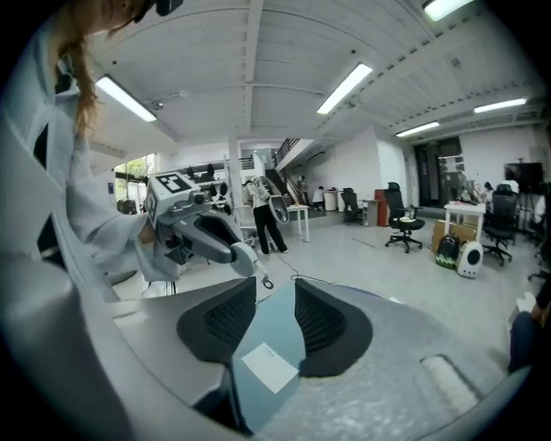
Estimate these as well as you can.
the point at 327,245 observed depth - 2322 mm
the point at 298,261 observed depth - 1922 mm
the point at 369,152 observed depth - 2924 mm
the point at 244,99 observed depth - 1827 mm
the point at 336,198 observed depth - 4401 mm
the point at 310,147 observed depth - 3990 mm
